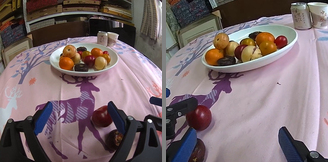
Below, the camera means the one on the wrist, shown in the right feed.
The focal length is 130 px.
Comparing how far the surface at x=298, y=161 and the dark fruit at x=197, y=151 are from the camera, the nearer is the surface at x=298, y=161.
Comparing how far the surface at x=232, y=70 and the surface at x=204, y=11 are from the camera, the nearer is the surface at x=232, y=70.
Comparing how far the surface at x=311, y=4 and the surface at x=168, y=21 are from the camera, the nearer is the surface at x=311, y=4.
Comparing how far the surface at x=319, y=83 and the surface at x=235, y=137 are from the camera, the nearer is the surface at x=235, y=137.
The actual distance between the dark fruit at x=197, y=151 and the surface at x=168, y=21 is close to 1.736 meters.
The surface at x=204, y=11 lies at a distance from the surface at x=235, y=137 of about 1.508 meters.
